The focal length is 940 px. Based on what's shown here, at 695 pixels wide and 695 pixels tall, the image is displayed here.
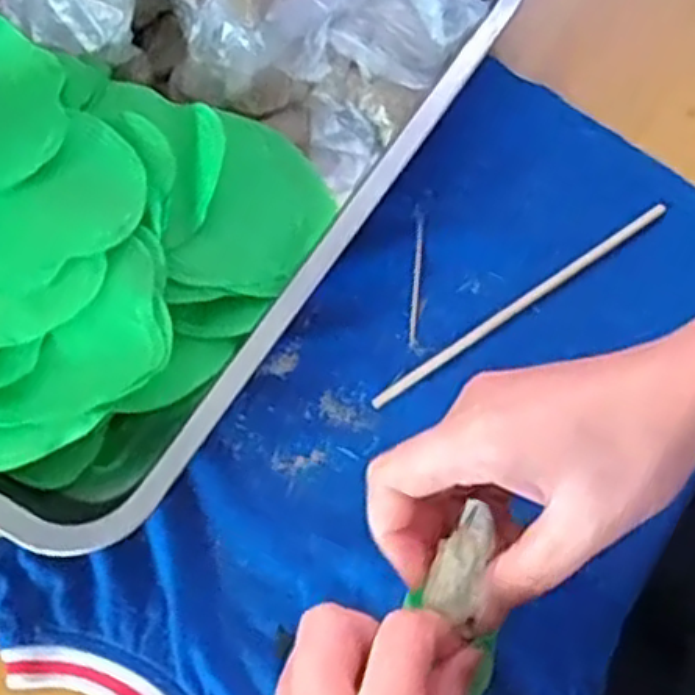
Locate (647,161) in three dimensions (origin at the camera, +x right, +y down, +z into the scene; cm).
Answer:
(14.8, -9.1, 45.4)

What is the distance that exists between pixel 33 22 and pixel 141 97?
0.082 m

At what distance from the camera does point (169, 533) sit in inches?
15.61

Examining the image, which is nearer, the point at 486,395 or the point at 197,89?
the point at 486,395

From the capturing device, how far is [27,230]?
390 mm

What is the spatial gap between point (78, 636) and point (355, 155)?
0.813 feet

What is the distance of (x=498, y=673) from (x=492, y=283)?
0.565 ft

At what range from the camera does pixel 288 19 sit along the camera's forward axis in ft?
1.475

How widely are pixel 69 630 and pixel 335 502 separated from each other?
0.117m

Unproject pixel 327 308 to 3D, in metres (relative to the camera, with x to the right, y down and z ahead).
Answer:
(-0.008, -0.018, 0.429)

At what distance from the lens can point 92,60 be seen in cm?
46.6

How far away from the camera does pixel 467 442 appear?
0.302 meters

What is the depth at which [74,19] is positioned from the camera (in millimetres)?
459

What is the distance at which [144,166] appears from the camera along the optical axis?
1.333 feet

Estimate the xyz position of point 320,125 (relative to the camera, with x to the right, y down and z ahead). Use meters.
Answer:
(-0.012, -0.107, 0.454)

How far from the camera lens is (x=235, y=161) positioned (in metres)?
0.436

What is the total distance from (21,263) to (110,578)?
0.437ft

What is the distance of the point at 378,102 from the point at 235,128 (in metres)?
0.070

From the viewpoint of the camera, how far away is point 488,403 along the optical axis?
307mm
